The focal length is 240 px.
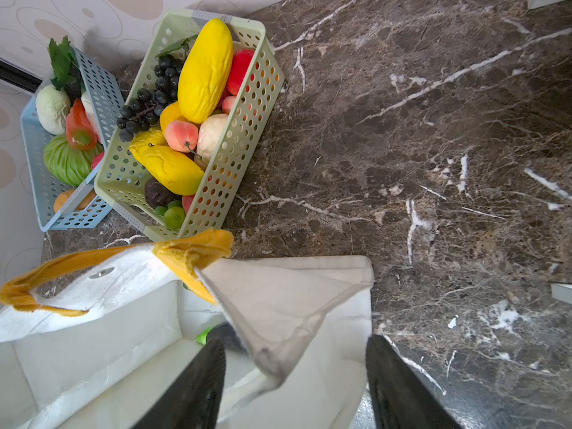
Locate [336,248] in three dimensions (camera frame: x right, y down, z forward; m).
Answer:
(0.065, 0.041, 0.308)

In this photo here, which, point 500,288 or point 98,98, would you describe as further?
point 98,98

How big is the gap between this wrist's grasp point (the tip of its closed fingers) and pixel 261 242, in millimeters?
264

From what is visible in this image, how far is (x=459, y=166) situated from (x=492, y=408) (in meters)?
0.230

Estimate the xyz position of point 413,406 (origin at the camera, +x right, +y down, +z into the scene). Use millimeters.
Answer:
(32, 45, 60)

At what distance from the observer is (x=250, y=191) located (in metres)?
0.374

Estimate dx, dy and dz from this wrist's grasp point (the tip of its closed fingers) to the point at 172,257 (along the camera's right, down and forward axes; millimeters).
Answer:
(-65, -28, 41)

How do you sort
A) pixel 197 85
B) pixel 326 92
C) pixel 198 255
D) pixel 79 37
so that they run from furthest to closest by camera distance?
pixel 79 37
pixel 326 92
pixel 197 85
pixel 198 255

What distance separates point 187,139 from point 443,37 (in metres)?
0.347

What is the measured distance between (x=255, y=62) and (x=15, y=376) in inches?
14.38

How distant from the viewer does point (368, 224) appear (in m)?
0.295

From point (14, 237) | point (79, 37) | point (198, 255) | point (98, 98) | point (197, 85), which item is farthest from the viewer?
point (14, 237)

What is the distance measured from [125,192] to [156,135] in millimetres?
111

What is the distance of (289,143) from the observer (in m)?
0.355

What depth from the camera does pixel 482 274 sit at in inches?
9.49

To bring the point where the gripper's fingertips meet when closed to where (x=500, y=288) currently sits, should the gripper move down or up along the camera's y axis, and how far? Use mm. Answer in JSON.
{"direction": "down", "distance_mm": 20}

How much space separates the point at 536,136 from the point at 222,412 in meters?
0.348

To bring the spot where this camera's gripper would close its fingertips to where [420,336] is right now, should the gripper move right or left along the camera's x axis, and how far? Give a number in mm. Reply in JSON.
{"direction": "right", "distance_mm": 145}

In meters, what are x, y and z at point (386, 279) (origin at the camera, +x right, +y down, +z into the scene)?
(0.119, 0.072, 0.279)

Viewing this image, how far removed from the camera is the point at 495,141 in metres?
0.248

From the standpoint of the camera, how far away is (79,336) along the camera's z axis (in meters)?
0.251

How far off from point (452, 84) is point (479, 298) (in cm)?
22.6

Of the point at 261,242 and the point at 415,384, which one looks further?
the point at 261,242

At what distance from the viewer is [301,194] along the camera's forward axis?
1.107 feet

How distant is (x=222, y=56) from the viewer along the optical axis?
1.015ft

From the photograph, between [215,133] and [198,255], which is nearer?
[198,255]

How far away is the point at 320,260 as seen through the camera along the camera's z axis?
311 millimetres
